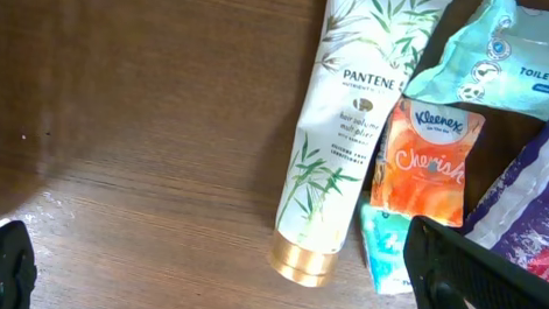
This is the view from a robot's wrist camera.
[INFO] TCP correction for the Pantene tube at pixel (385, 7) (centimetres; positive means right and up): [10, 2]
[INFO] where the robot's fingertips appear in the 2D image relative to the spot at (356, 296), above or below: above
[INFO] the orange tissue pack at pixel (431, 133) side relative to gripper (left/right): right
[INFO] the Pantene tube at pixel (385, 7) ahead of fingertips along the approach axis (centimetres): 17
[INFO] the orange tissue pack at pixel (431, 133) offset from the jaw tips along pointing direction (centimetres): 14
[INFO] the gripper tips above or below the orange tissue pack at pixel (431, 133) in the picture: below
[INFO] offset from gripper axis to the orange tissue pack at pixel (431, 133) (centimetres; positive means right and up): [13, -5]
